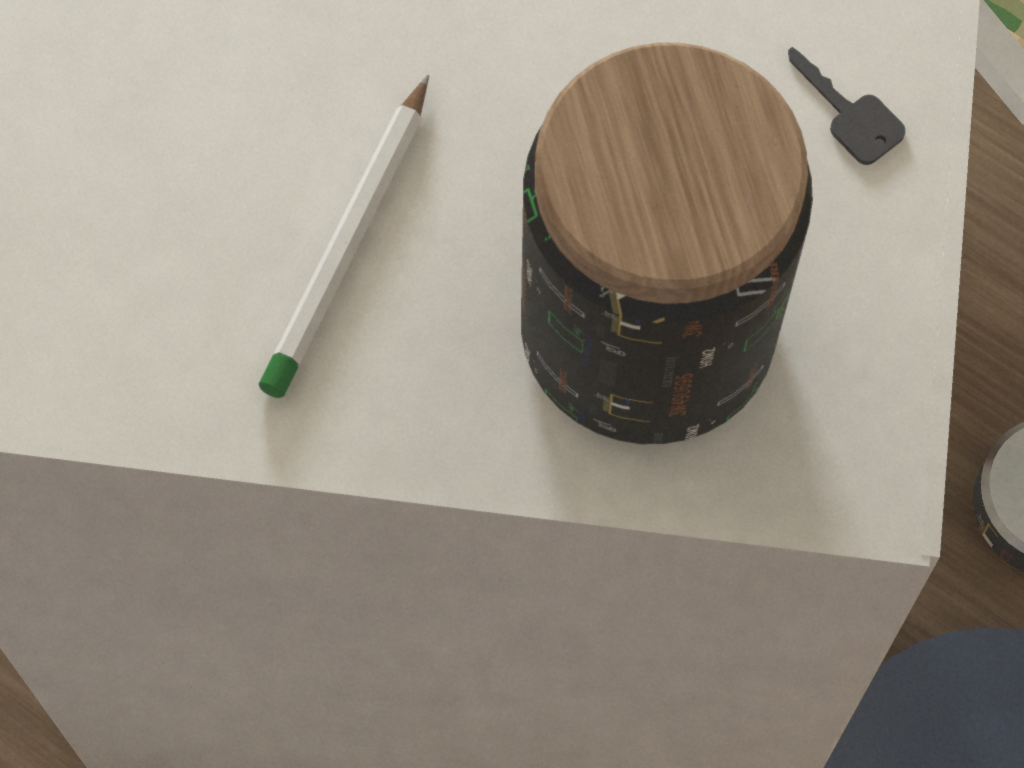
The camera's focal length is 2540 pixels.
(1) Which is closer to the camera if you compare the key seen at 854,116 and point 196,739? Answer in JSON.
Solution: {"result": "key seen at 854,116"}
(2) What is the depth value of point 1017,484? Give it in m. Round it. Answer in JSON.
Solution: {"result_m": 1.39}
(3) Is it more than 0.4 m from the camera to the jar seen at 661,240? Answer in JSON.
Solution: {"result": true}
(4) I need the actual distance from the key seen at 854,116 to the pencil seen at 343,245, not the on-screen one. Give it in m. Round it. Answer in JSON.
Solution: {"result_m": 0.19}
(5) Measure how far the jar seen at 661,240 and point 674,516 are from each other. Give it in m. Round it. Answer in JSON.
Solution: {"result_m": 0.14}
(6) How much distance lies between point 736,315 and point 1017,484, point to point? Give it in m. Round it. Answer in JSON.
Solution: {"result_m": 0.67}
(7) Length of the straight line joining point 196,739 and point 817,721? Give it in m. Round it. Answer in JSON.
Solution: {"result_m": 0.35}
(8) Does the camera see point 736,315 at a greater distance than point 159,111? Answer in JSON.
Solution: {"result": false}
